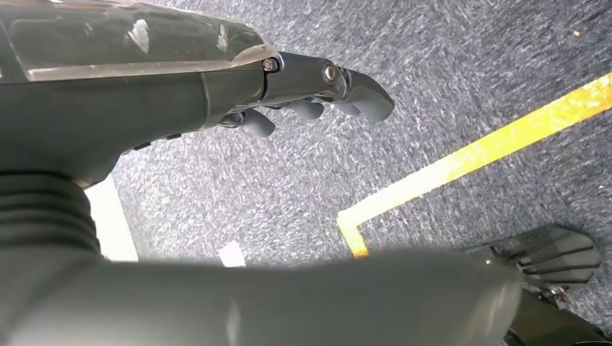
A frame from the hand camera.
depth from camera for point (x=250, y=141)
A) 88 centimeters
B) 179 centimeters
A
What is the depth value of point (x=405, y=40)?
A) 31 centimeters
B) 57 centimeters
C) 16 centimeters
B
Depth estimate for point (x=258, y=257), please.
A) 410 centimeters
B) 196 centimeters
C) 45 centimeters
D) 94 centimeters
D
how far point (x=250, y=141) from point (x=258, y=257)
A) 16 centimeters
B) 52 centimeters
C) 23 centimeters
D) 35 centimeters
D
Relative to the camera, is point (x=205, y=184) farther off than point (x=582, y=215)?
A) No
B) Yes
B
